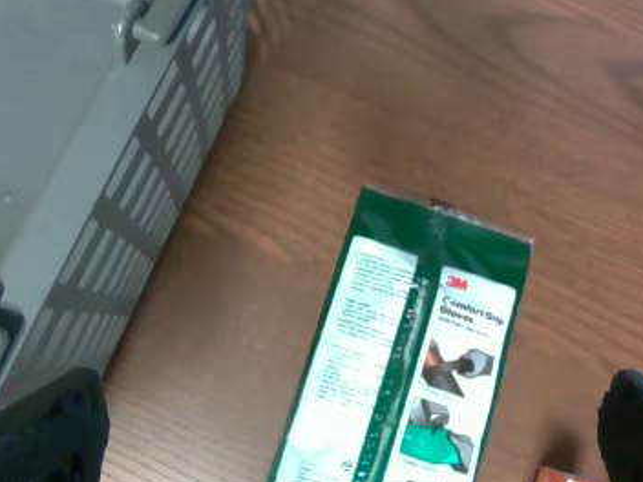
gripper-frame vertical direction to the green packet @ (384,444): down
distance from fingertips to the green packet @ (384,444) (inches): 13.3
